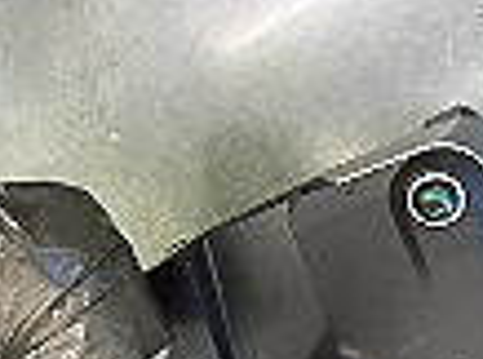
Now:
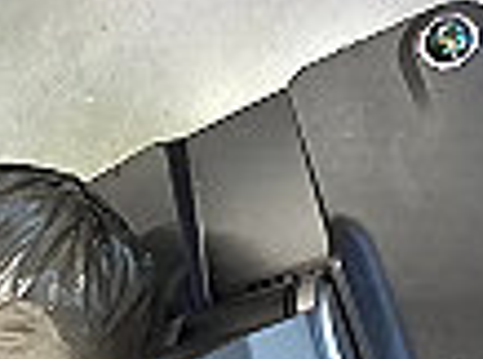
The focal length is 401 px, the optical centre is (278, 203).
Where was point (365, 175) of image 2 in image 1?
[371, 323]
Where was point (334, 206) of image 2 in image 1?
[342, 347]
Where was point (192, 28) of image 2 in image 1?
[201, 68]
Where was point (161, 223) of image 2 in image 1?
[197, 324]
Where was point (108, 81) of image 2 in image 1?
[128, 120]
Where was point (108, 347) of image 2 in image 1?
out of view
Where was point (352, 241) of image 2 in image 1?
out of view
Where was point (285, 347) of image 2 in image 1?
out of view
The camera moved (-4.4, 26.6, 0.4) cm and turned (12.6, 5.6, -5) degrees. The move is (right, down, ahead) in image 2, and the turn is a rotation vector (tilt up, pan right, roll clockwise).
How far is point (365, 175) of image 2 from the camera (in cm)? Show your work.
Match in image 1: (371, 323)
Lens distortion: small
Corrected for the turn = (371, 323) rotated by (-12.6, -5.6, 5) degrees = (322, 431)
Disparity in y = 431 - 175 = 256 px
Pixels from centre = 431 - 203 = 228 px
Depth = (focal length × move down - pixels from centre × move ahead) / disparity = (401 × 26.6 - 228 × 0.4) / 256 = (10666.6 - 91.2) / 256 = 10575.4 / 256 = 41.3 cm
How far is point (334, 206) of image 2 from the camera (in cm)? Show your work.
Match in image 1: (342, 347)
Lens distortion: small
Corrected for the turn = (342, 347) rotated by (-12.6, -5.6, 5) degrees = (289, 459)
Disparity in y = 459 - 206 = 253 px
Pixels from centre = 459 - 203 = 256 px
Depth = (focal length × move down - pixels from centre × move ahead) / disparity = (401 × 26.6 - 256 × 0.4) / 253 = (10666.6 - 102.4) / 253 = 10564.2 / 253 = 41.8 cm
